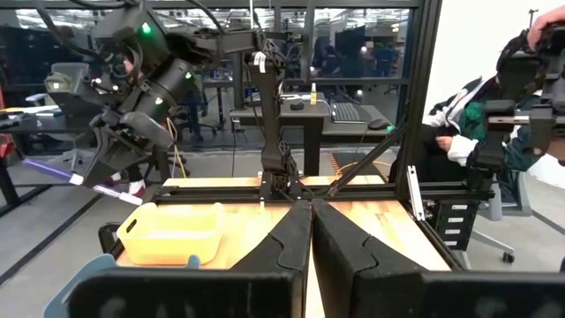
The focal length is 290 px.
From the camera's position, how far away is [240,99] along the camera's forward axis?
1.350 metres

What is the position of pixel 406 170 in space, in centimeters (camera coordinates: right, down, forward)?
(34.5, 2.6, 81.1)

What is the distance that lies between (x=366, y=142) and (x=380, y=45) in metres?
2.601

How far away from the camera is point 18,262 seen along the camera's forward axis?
5.873 feet

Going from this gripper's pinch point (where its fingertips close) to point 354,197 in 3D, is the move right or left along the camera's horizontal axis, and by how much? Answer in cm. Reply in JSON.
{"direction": "right", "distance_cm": 19.4}

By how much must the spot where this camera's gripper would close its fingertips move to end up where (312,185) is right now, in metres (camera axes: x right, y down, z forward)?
(0.075, 0.054, 0.791)

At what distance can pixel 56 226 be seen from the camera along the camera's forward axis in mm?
2150

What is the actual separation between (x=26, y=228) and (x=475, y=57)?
14.621 feet

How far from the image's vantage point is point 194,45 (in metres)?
0.410

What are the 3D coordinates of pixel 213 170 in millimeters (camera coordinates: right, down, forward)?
(-746, 93, 2966)

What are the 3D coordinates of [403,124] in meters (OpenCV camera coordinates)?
(0.315, -0.099, 0.763)

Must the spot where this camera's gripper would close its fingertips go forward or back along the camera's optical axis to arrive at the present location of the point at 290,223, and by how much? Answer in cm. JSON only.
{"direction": "back", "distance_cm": 2.9}

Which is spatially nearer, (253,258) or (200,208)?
(253,258)

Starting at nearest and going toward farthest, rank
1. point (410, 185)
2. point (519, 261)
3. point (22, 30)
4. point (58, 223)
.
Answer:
point (410, 185), point (519, 261), point (58, 223), point (22, 30)

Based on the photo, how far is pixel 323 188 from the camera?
2.850 feet

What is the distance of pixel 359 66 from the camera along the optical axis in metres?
3.478

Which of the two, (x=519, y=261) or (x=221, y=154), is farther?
(x=221, y=154)

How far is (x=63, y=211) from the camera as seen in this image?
2.349 m

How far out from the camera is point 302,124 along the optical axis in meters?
1.286

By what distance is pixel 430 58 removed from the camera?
2.280 feet

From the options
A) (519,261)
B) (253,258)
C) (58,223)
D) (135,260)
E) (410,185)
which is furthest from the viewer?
(58,223)

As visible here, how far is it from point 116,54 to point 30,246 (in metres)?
2.335

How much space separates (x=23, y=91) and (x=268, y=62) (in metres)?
3.995

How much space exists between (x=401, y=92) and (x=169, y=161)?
9.268 ft

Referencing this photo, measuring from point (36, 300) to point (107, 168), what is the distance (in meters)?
1.769

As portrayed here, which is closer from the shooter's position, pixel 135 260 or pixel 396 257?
pixel 396 257

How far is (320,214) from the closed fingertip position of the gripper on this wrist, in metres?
0.020
